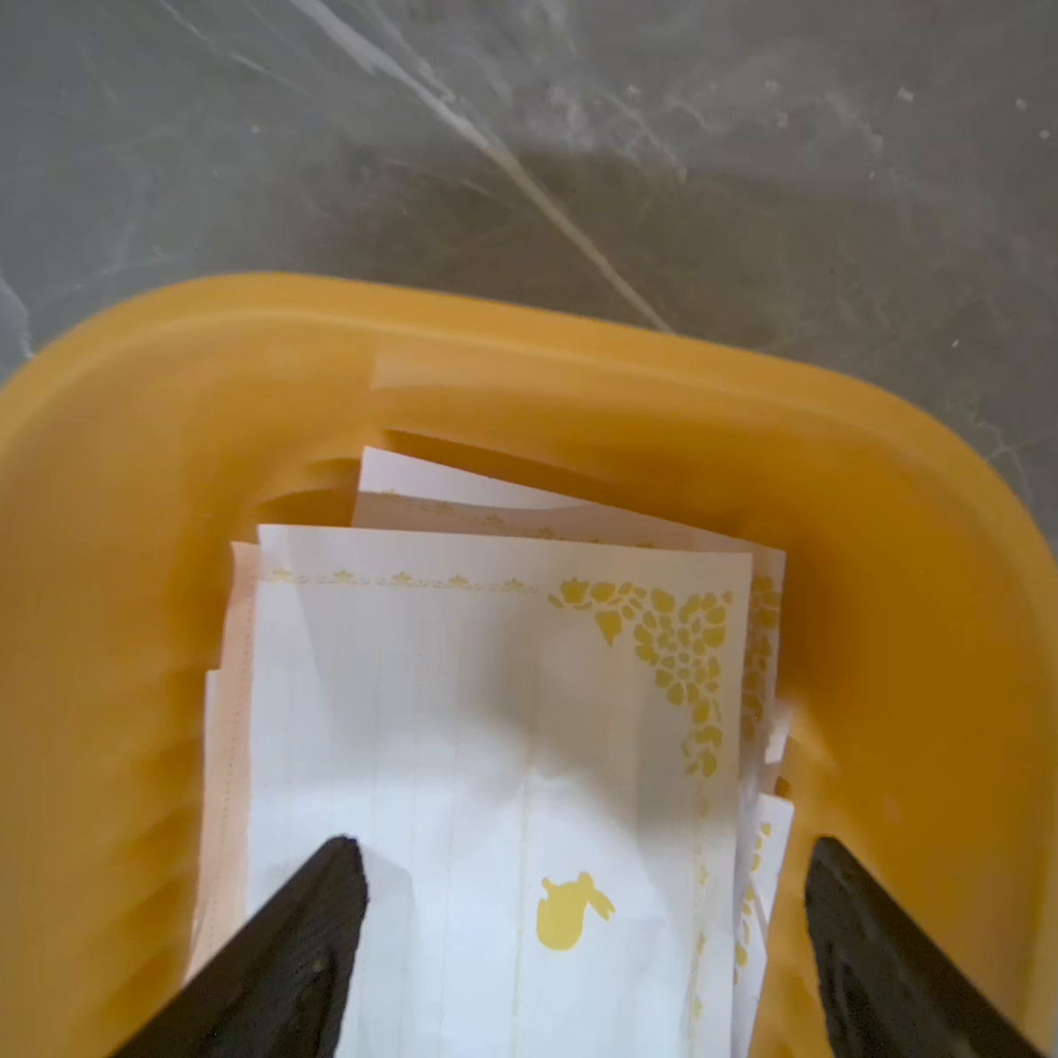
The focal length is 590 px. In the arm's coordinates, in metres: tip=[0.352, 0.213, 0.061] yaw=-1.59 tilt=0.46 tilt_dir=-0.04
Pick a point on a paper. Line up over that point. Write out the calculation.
Paper: pixel (496, 711)
Spot straight below the gripper: (574, 811)
Error right in the picture ≈ -0.015 m
Error up in the picture ≈ 0.019 m
Picture right, in the arm's axes = (cos(yaw), sin(yaw)) = (cos(-1.59), sin(-1.59)) = (-0.019, -1.000)
Picture up, in the arm's axes = (-sin(yaw), cos(yaw)) = (1.000, -0.019)
Move = error right · picture right + error up · picture up = -0.015 · (-0.019, -1.000) + 0.019 · (1.000, -0.019) = (0.019, 0.015) m
New position = tip + move = (0.352, 0.213) + (0.019, 0.015) = (0.371, 0.228) m
Length of the move = √(0.019² + 0.015²) = 0.024 m
Lined up before moving (within 0.02 m)? 0.024 ≥ 0.02, so no
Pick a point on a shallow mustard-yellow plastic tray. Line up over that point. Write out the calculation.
Shallow mustard-yellow plastic tray: pixel (26, 600)
Spot straight below the gripper: (574, 811)
Error right in the picture ≈ -0.087 m
Error up in the picture ≈ 0.040 m
Picture right, in the arm's axes = (cos(yaw), sin(yaw)) = (cos(-1.59), sin(-1.59)) = (-0.019, -1.000)
Picture up, in the arm's axes = (-sin(yaw), cos(yaw)) = (1.000, -0.019)
Move = error right · picture right + error up · picture up = -0.087 · (-0.019, -1.000) + 0.040 · (1.000, -0.019) = (0.042, 0.086) m
New position = tip + move = (0.352, 0.213) + (0.042, 0.086) = (0.394, 0.299) m
Length of the move = √(0.042² + 0.086²) = 0.096 m
Lined up before moving (within 0.02 m)? 0.096 ≥ 0.02, so no
